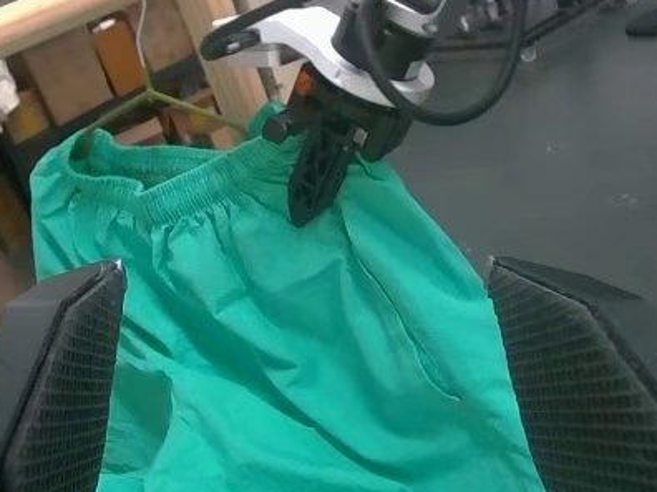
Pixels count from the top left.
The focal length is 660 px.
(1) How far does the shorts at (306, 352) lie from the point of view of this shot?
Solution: Looks like 39.4 centimeters.
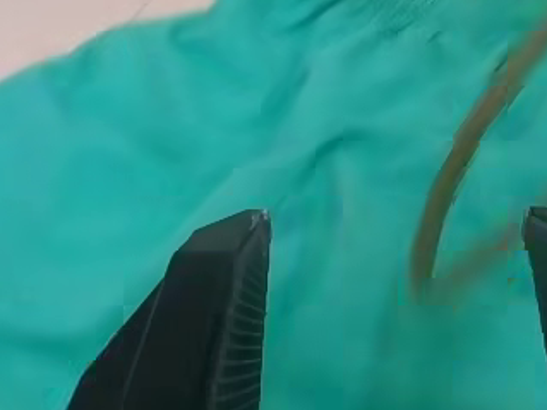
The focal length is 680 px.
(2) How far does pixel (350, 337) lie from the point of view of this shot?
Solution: Looks like 19.2 centimeters.
